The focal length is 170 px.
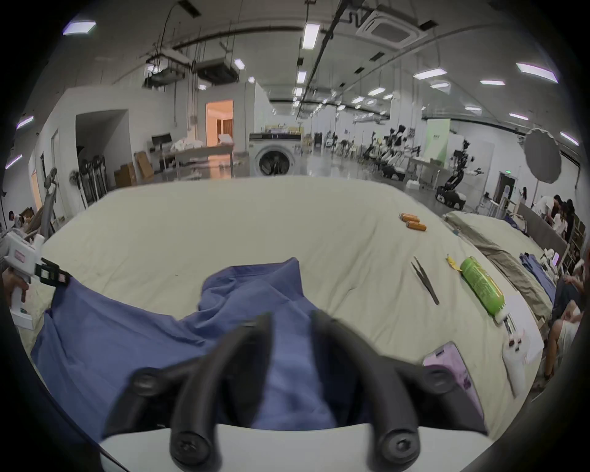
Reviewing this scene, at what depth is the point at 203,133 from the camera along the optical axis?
5.47m

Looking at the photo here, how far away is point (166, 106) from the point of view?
3924mm

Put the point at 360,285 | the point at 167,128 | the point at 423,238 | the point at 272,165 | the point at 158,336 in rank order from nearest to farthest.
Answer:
the point at 158,336, the point at 360,285, the point at 423,238, the point at 272,165, the point at 167,128

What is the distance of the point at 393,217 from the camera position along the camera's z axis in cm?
53.7

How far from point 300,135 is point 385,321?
1934 mm

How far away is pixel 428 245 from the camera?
39.5 cm

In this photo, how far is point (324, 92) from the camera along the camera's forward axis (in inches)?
241.32

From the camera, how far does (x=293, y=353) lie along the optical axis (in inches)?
7.00

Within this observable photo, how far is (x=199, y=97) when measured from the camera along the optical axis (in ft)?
15.22

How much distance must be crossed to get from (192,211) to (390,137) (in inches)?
234.60

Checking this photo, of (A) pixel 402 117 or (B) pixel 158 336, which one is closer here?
(B) pixel 158 336

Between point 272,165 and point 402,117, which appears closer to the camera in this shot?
point 272,165

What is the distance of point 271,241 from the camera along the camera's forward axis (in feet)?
1.26

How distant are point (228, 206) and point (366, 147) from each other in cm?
820.9

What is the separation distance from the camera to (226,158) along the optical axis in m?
5.66

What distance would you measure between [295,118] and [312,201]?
7.77 meters

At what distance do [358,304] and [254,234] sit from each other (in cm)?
27.8

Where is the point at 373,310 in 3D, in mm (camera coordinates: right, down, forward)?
(121, 114, 237)

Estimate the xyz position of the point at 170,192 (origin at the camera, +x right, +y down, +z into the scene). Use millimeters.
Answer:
(-609, -213, 695)

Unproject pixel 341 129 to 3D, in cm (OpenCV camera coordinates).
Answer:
(206.2, -470.0, 661.6)

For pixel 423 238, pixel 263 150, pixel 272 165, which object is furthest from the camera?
pixel 272 165

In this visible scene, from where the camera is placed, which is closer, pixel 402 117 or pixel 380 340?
pixel 380 340

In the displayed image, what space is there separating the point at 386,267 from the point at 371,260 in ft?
0.11
